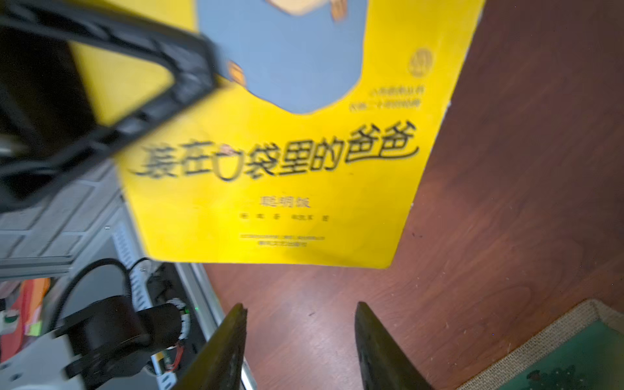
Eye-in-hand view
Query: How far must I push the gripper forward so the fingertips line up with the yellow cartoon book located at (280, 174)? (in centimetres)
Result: About 3.4 centimetres.
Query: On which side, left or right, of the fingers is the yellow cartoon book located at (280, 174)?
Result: Left.
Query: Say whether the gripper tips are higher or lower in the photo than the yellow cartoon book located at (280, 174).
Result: Lower.
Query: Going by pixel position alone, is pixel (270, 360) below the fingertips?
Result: Yes.
